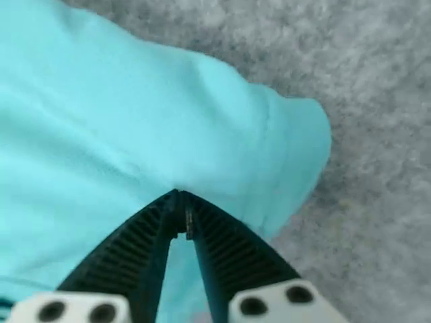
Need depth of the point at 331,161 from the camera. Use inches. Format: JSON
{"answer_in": 4.6}
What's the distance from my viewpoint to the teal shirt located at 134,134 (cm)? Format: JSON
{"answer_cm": 11.1}
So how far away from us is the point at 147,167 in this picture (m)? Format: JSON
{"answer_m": 0.117}
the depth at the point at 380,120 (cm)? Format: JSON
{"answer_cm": 11.0}
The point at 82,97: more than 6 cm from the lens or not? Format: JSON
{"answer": true}
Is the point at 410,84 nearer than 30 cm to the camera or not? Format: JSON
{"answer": true}
